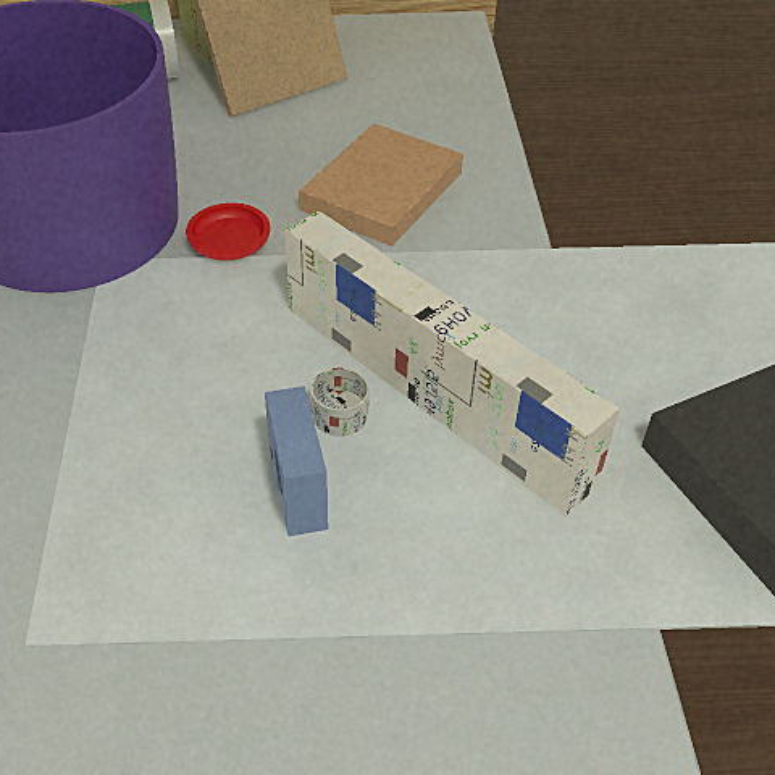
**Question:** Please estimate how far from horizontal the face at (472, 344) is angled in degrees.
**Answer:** 1°

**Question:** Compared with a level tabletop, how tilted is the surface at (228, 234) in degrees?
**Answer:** 0°

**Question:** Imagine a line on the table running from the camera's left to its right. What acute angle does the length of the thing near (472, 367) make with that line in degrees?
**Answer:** 45°

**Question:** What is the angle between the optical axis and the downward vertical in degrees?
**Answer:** 43°

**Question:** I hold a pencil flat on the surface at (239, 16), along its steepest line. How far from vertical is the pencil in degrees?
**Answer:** 28°

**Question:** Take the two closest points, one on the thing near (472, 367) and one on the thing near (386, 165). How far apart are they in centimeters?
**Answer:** 6.9 cm

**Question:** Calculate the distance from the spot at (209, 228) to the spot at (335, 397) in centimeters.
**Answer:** 19.4 cm

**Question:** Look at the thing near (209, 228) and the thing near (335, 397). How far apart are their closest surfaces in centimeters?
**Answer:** 14.1 cm

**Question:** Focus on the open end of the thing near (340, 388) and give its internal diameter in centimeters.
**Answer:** 3.2 cm

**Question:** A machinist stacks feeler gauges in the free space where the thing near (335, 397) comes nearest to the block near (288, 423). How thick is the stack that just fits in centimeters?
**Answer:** 1.3 cm

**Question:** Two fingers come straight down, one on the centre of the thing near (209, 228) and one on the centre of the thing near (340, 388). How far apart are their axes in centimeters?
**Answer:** 18.8 cm

